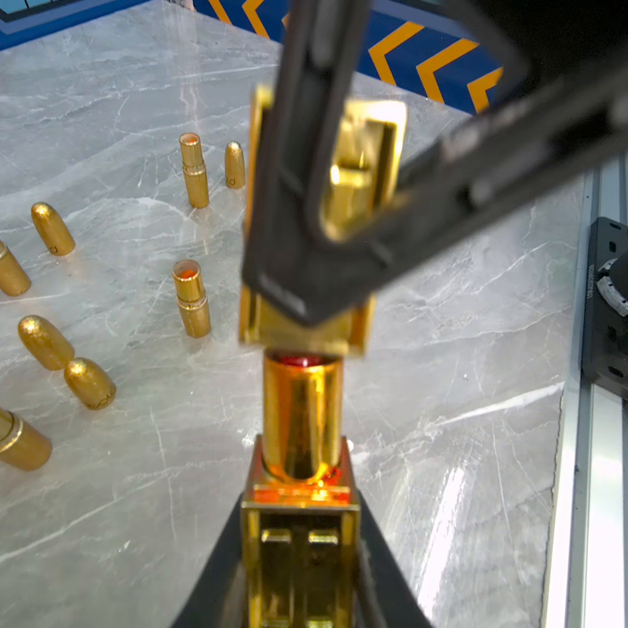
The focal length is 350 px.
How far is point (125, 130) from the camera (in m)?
0.381
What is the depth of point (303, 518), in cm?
6.9
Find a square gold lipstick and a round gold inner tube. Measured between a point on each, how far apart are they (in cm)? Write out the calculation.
Square gold lipstick: at (300, 544), depth ~ 7.0 cm
Round gold inner tube: at (301, 414), depth ~ 6.8 cm
Difference in the image plane ~ 2.5 cm
Depth difference = 7.0 - 6.8 = 0.2 cm
Total distance = sqrt(difference in the image plane**2 + depth difference**2) = sqrt(2.5**2 + 0.2**2) = 2.5 cm
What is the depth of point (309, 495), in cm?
7.0
